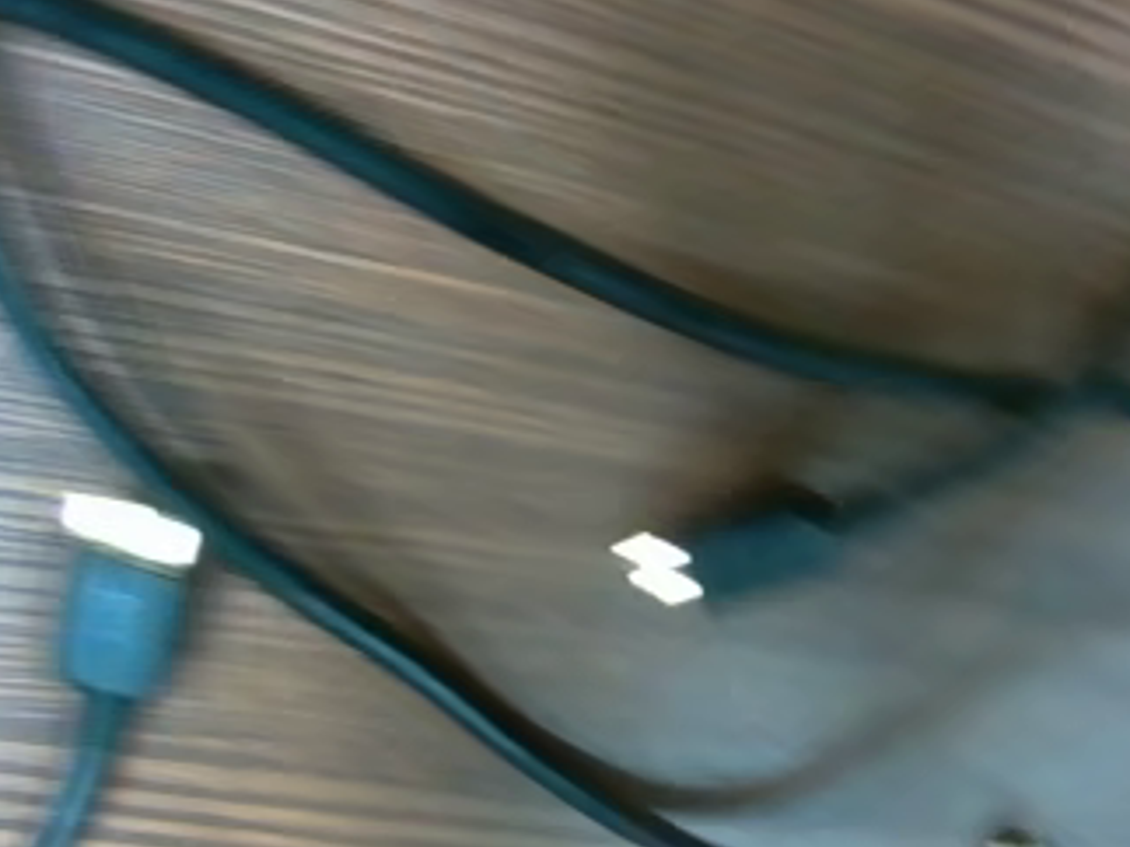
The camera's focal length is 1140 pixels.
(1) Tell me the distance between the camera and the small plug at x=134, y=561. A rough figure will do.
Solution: 15 cm
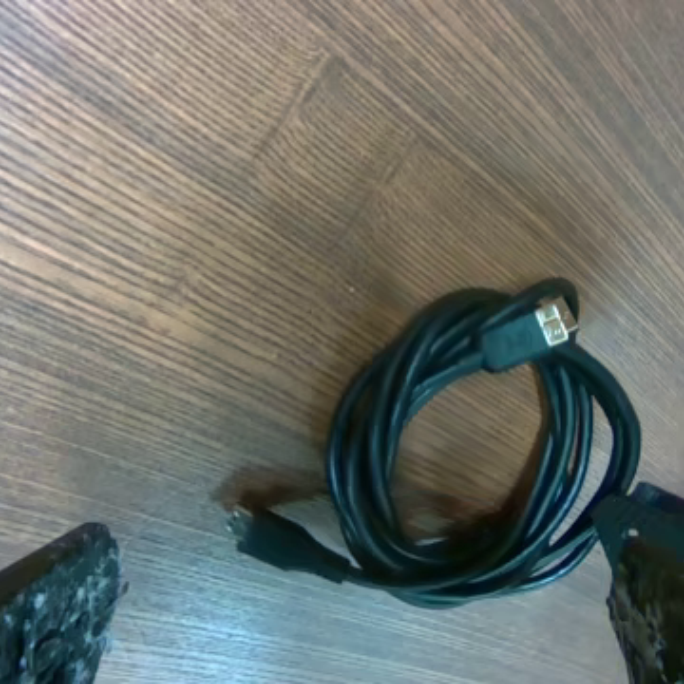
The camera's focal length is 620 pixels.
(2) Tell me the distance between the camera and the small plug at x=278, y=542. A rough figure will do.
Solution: 21 cm
